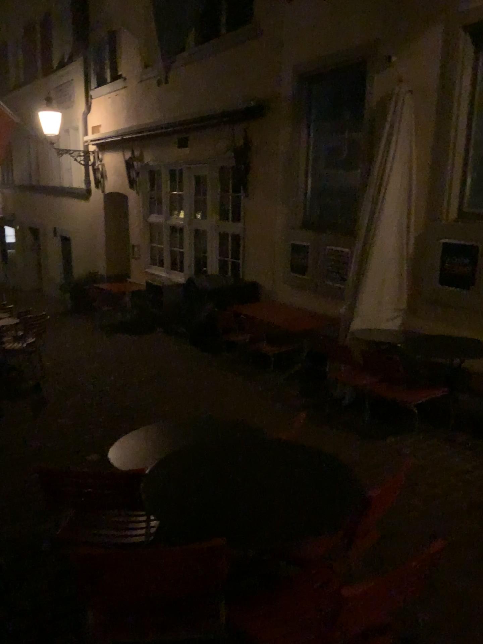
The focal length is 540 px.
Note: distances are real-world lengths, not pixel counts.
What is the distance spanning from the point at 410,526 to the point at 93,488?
1860 millimetres

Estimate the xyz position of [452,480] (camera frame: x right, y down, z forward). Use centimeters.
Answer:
(137, 107, 347)

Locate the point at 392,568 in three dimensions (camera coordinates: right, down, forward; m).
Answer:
(0.73, 1.22, 2.59)

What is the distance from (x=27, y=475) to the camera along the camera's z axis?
3.61 metres

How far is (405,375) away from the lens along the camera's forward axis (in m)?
4.63

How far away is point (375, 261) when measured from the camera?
494 centimetres

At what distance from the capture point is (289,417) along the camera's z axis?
4676 mm

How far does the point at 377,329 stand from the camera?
4996 millimetres

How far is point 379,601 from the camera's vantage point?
1448 mm

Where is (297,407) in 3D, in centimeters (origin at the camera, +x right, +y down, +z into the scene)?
(51, 85, 491)

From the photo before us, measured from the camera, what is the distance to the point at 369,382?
13.8ft

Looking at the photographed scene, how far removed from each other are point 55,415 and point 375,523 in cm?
367

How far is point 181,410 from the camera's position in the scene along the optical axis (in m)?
4.99

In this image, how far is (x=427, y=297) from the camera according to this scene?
192 inches
